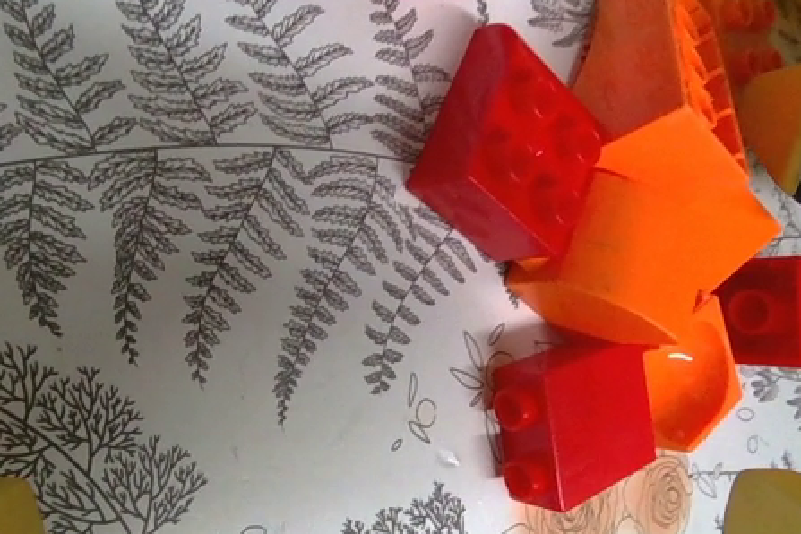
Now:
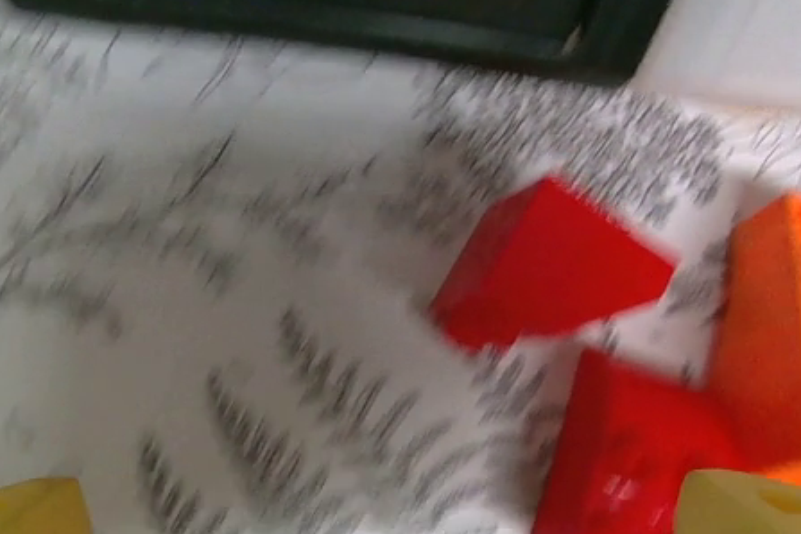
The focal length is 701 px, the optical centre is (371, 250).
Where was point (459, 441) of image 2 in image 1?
[355, 69]
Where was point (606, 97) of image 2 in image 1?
out of view
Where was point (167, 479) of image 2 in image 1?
[34, 1]
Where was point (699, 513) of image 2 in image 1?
on the gripper
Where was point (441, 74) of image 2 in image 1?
out of view
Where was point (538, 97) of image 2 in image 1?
out of view
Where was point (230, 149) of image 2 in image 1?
out of view
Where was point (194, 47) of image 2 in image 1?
out of view
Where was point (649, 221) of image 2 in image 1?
out of view
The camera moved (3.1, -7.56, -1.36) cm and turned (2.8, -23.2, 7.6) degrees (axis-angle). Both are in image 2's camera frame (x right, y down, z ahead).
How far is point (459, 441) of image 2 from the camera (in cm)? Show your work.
Match in image 1: (355, 69)
Lens distortion: small
With the camera's turn undone = (355, 69) rotated by (-2.8, 23.2, -7.6) degrees = (626, 78)
Shift in y = 78 - 441 = -363 px
Pixels from centre = 78 - 250 = -172 px
Depth = (focal length * move down - pixels from centre * move ahead) / shift = (701 * (-7.56) - (-172) * (-1.36)) / (-363) = (-5299.56 - 233.92) / (-363) = -5533.48 / (-363) = 15.2 cm
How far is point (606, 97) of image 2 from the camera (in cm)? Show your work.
Match in image 1: out of view, so can't triangulate
Depth ≈ 17.4 cm
